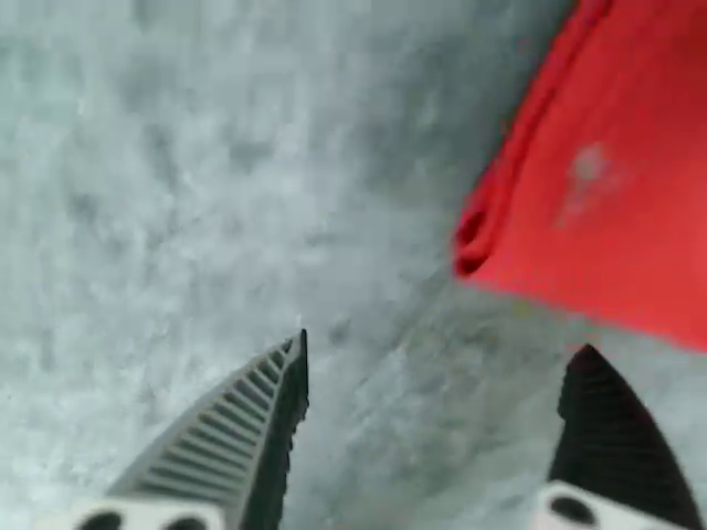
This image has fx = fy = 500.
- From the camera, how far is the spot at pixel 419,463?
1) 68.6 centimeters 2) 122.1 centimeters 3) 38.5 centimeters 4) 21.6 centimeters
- 4)
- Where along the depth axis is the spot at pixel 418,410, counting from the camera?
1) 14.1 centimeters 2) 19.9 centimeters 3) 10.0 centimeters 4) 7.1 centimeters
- 2)
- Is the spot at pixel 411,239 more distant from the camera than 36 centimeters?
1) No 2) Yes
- 1)
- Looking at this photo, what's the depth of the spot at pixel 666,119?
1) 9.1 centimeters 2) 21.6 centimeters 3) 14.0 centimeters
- 3)
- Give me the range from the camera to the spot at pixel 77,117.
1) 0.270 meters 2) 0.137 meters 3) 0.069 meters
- 2)
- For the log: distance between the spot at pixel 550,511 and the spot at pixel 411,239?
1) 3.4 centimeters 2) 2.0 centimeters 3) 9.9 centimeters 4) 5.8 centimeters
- 3)
